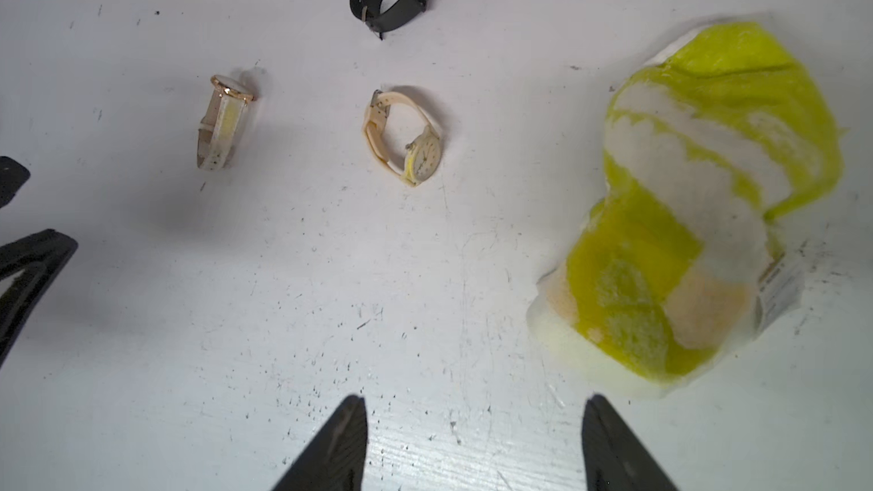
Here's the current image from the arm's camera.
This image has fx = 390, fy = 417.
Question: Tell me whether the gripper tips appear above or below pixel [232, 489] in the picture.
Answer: above

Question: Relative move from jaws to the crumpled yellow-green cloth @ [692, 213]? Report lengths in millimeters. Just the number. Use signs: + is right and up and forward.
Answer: [74, 24, 53]

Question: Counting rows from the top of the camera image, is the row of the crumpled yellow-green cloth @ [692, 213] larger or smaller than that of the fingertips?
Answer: smaller

